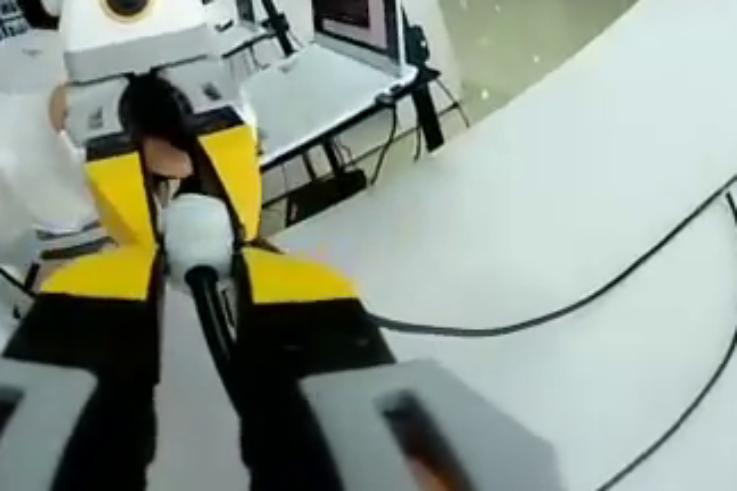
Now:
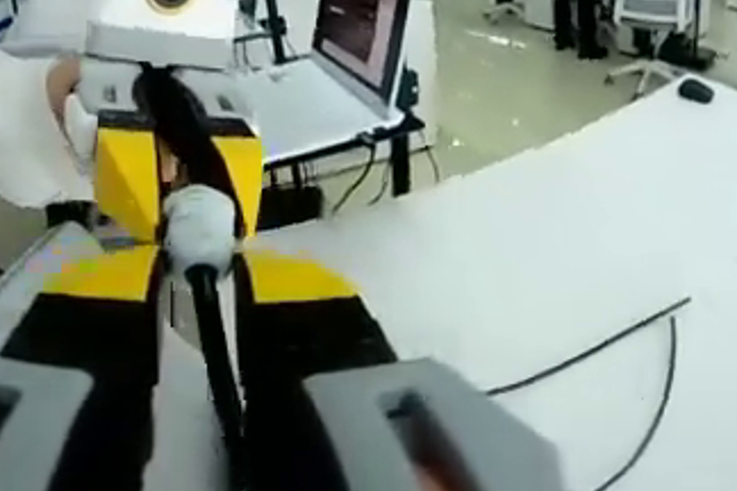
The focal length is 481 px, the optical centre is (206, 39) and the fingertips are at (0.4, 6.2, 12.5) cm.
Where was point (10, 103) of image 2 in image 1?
[22, 140]
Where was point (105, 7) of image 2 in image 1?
[72, 33]
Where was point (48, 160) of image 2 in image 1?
[71, 182]
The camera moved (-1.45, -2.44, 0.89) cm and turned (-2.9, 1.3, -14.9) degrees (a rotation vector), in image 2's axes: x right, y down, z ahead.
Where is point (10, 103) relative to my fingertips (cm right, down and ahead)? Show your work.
Same point in image 1: (22, 140)
Lens distortion: small
Without the rotation = (22, 140) rotated by (2.9, -1.3, 14.9) degrees = (-6, 64)
Disparity in y = 64 − 103 = -39 px
Pixels from centre = 64 − 39 = 25 px
Depth = (focal length × move down − pixels from centre × move ahead) / disparity = (481 × (-2.44) − 25 × 0.89) / (-39) = (-1173.64 − 22.25) / (-39) = -1195.89 / (-39) = 30.7 cm
Right of the camera ≈ -13.4 cm
Down from the camera ≈ 4.3 cm
From the fingertips = (right, down, depth) − fingertips = (-13.4, 4.3, 30.7) − (0.4, 6.2, 12.5) = (-13.8, -1.9, 18.2) cm
Would the fingertips close on that exact spot? no
